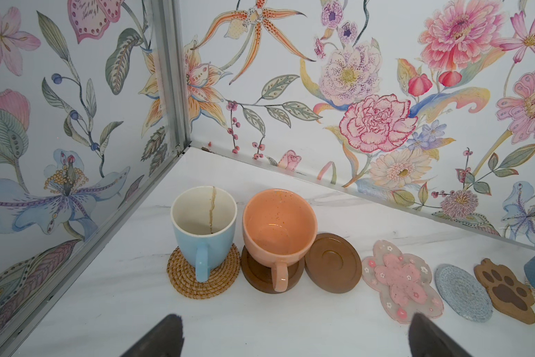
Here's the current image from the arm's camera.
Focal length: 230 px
### What is the forward (approach-axis) distance from the jaw tips to the peach cup at 278,227? Use m.
0.301

### How far is the peach cup at 278,227 displaced sideways from the gripper fingers? Use m. Use signs: + is right.
-0.027

